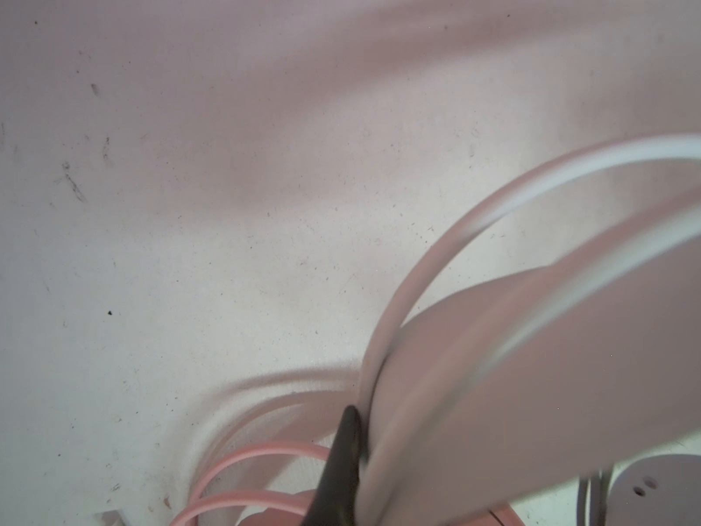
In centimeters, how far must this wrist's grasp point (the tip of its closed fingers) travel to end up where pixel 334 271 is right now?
9.6

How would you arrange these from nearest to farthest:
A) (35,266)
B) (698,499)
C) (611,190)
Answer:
(698,499)
(611,190)
(35,266)

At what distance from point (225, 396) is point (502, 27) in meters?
0.260

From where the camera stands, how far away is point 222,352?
19.0 centimetres

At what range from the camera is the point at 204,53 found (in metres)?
0.164

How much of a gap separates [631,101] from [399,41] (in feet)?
0.438

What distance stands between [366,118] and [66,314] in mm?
214

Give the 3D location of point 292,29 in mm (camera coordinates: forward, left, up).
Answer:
(159, 31, 118)

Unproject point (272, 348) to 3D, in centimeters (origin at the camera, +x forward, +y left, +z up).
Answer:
(18.8, 4.8, -5.0)

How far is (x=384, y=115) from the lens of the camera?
16.3cm

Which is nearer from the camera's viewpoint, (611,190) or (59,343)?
(611,190)

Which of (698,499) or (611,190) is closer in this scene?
(698,499)

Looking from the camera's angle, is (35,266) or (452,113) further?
(35,266)

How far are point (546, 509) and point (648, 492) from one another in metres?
0.089

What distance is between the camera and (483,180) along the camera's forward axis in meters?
0.166

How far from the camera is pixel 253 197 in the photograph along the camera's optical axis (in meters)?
0.174

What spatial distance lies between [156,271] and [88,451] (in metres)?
0.126

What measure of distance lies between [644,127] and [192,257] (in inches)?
10.65

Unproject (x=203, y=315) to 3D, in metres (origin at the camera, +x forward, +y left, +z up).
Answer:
(0.187, 0.090, -0.030)

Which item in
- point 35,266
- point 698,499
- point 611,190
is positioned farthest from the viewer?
point 35,266

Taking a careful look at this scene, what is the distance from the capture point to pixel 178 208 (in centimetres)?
17.7

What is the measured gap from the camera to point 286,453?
19.4 centimetres

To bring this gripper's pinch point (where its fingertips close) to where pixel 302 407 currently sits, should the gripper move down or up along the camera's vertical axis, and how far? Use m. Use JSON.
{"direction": "down", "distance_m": 0.038}

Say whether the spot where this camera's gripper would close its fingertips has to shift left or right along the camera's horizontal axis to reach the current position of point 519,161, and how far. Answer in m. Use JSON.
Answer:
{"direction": "right", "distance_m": 0.093}

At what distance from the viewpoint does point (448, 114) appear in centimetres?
16.1

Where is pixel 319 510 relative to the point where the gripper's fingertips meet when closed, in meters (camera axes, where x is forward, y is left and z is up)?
(-0.035, 0.010, 0.004)

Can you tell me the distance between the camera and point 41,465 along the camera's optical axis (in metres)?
0.209
